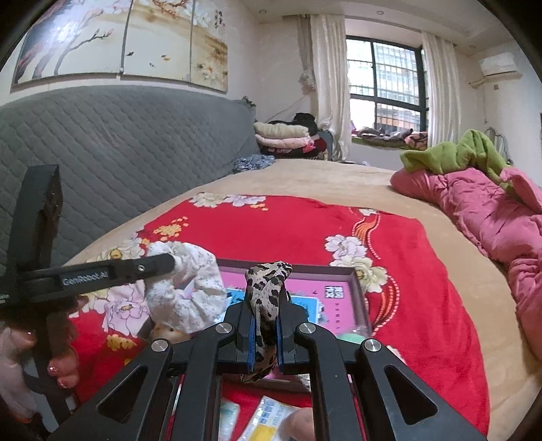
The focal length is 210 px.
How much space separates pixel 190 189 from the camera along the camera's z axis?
99.3 cm

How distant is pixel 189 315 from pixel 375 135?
119.37 inches

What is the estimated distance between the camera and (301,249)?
470 mm

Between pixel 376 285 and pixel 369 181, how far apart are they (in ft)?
2.959

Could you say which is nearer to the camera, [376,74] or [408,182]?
[408,182]

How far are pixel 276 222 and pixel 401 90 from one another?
143.84 inches

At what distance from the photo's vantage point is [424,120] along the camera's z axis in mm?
2341

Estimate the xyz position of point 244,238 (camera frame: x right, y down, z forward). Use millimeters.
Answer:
(-57, 15, 517)

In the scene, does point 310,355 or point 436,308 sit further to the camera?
point 436,308

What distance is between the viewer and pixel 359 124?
285.4 centimetres

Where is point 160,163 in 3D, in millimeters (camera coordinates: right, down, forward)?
(-467, -305, 796)

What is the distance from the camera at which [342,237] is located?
1.657 ft

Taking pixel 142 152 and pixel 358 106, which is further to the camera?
pixel 358 106

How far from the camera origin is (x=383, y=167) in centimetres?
241.3

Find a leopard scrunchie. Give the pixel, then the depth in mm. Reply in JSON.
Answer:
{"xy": [267, 288], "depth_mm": 96}

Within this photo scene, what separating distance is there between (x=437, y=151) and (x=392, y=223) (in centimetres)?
58.2

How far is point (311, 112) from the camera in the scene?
7.913ft

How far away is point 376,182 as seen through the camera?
105.7cm
